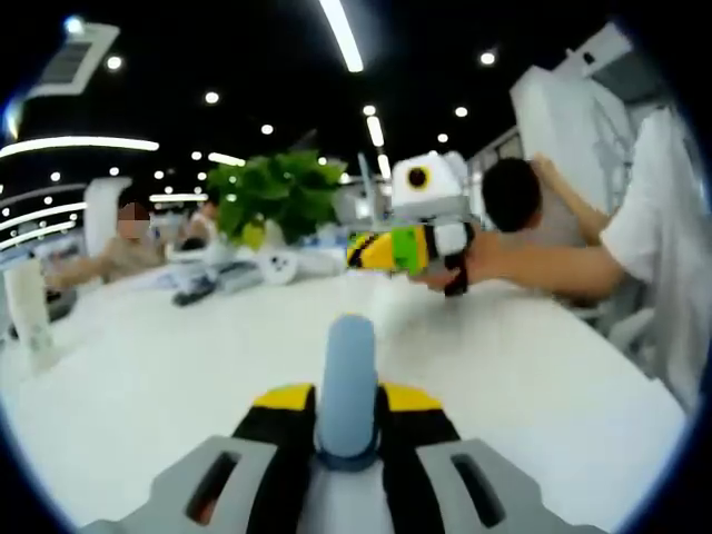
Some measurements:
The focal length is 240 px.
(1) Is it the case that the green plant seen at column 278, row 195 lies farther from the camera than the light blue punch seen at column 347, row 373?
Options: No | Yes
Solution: Yes
